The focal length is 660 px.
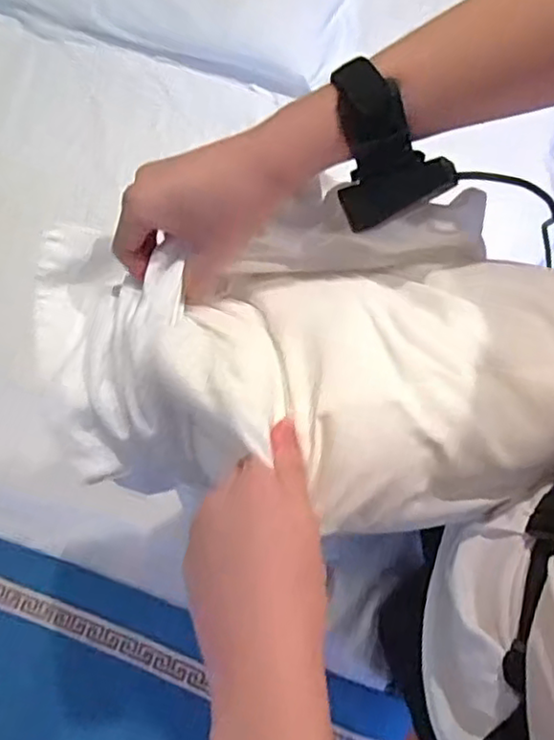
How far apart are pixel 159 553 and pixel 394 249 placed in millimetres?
581

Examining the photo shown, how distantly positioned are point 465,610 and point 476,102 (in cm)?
30.5

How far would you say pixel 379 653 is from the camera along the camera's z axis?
82.1 centimetres

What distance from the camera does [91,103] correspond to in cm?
104.6

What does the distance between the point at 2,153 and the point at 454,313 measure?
903 millimetres

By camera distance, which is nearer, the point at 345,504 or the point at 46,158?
the point at 345,504

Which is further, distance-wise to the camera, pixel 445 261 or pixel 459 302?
pixel 445 261

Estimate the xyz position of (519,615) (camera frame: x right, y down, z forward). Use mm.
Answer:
(143, 142, 399)

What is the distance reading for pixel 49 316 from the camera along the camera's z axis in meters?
0.475

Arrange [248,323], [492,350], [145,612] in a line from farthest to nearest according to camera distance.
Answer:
[145,612] → [248,323] → [492,350]

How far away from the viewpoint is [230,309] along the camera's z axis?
43.9cm

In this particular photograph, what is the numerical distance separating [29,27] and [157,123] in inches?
12.24

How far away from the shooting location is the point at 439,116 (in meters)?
0.363

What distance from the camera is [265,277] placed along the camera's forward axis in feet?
1.485

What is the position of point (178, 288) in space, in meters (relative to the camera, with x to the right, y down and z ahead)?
(-0.063, -0.054, 0.426)

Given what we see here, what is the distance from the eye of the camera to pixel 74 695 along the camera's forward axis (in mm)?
892

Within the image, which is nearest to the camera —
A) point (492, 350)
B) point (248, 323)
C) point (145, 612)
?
point (492, 350)

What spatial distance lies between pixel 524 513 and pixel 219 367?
0.211m

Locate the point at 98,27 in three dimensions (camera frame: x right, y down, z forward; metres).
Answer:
(-0.289, -0.557, 1.027)

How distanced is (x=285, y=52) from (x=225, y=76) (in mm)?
113

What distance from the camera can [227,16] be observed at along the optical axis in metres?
0.986

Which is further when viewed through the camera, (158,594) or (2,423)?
(2,423)

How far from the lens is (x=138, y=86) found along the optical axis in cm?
104.0
